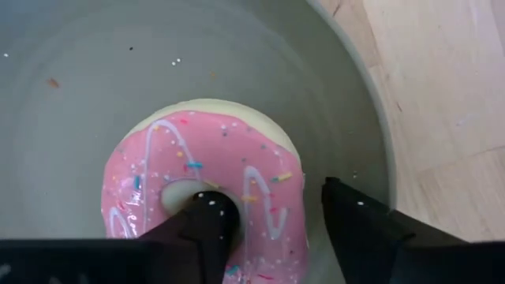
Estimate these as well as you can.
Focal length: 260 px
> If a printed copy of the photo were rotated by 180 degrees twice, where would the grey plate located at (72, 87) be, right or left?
Left
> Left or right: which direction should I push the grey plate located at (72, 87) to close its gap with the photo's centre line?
Right
